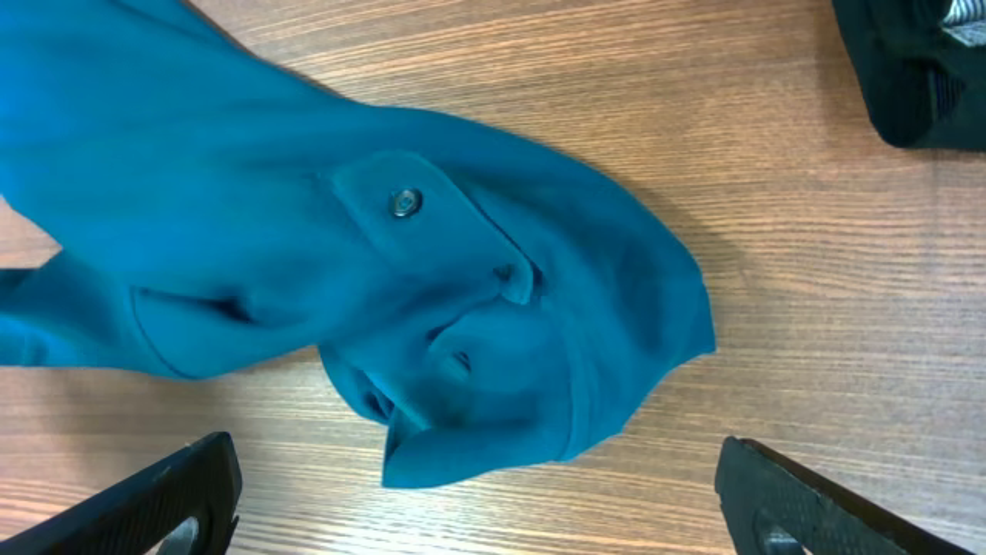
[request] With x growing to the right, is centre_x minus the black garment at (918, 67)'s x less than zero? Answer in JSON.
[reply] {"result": "yes"}
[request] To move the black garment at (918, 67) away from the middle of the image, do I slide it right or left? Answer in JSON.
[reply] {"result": "right"}
